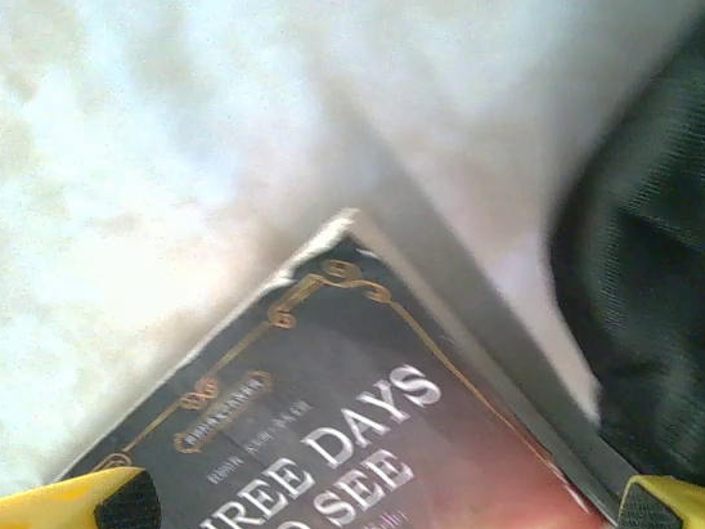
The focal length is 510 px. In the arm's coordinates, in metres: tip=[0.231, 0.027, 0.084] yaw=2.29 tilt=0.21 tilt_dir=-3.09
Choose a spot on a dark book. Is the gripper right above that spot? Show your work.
Dark book: at (338, 456)
Spot straight below the gripper: (362, 372)
Error right in the image ≈ -0.007 m
Error up in the image ≈ -0.030 m
Image right, in the arm's axes = (cos(yaw), sin(yaw)) = (cos(2.29), sin(2.29)) = (-0.659, 0.752)
Image up, in the arm's axes = (-sin(yaw), cos(yaw)) = (-0.752, -0.659)
Move = error right × image right + error up × image up = -0.007 × (-0.659, 0.752) + (-0.030) × (-0.752, -0.659) = (0.027, 0.015) m
Goal = tip + move = (0.231, 0.027) + (0.027, 0.015) = (0.258, 0.042) m
Length of the move = √(0.027² + 0.015²) = 0.031 m
Lined up (within 0.02 m)? 0.031 ≥ 0.02, so no
